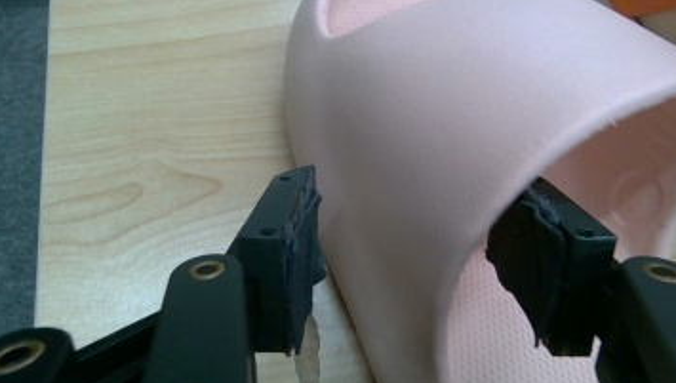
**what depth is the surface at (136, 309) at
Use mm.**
Approximately 127 mm

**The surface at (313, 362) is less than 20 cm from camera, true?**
Yep

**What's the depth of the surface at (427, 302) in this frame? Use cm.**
Approximately 8.4 cm

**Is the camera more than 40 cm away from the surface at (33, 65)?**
Yep

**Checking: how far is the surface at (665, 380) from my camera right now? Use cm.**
Approximately 5.1 cm

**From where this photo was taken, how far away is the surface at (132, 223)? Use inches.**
Approximately 5.4 in

